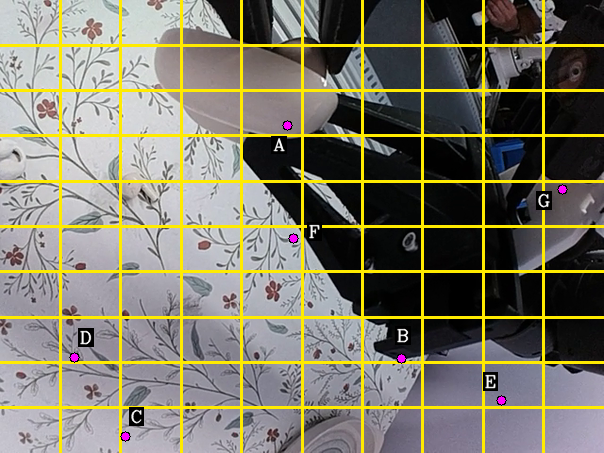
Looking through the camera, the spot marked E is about 43.0 cm away.
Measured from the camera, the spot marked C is 20.0 cm away.
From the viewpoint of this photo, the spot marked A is 8.4 cm away.
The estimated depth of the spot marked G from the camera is 8.6 cm.
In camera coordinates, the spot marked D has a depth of 18.1 cm.
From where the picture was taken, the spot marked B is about 12.5 cm away.
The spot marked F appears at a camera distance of 31.3 cm.
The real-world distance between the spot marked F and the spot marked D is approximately 22.2 cm.
